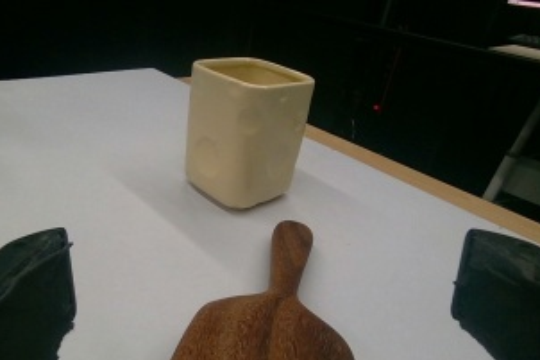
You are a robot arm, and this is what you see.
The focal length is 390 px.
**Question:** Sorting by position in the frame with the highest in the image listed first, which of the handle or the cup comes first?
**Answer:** the cup

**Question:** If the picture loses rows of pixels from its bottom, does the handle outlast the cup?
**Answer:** no

